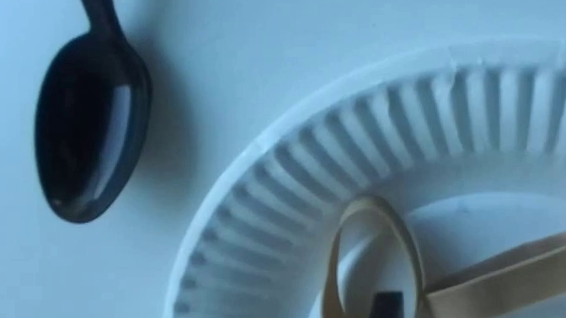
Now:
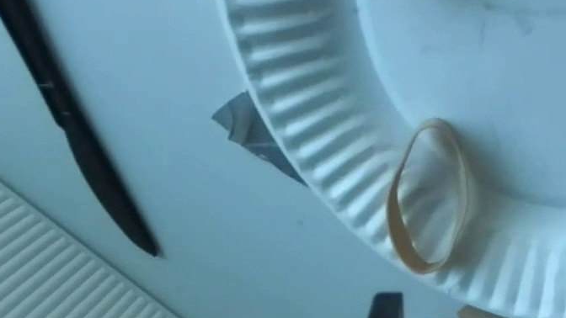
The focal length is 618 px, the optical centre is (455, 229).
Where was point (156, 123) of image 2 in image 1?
out of view
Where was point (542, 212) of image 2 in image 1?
out of view
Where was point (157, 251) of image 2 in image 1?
out of view
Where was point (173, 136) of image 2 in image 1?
out of view
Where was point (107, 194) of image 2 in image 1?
out of view
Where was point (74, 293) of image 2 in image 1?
out of view
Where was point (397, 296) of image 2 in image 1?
on the gripper
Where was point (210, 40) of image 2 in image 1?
out of view
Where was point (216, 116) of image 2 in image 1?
out of view
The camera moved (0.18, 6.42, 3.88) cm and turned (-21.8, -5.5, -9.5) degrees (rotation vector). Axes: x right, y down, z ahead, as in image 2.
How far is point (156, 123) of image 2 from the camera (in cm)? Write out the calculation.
In image 1: out of view, so can't triangulate
Depth by eye ~ 27.0 cm
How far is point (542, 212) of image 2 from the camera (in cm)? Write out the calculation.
In image 1: out of view, so can't triangulate
Depth by eye ~ 22.6 cm
